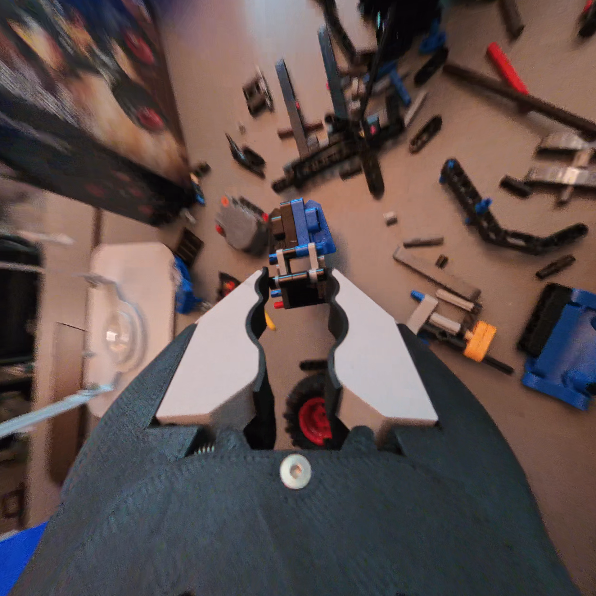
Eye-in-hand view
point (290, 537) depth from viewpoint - 41 millimeters
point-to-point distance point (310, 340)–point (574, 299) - 154 millimeters
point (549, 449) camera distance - 135 millimeters
